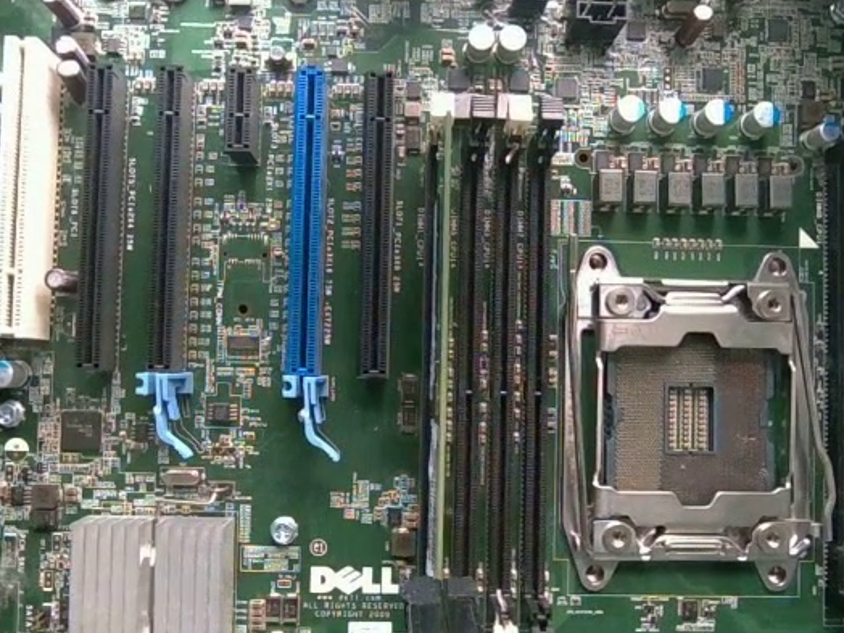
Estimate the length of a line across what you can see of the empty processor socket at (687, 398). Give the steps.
Real size ≈ 8.4 cm
Opposite edges: (687, 281), (687, 561)
Apparent size = 561 - 281 = 280 px
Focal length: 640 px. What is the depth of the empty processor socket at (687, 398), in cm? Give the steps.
Distance = focal length · real size / apparent size = 640 · 8.4 / 280 = 19.2 cm
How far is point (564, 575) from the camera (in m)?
0.192
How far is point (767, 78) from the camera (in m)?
0.200
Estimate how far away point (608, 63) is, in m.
0.199
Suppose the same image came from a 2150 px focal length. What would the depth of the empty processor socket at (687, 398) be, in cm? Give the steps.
Distance = focal length · real size / apparent size = 2150 · 8.4 / 280 = 64.5 cm
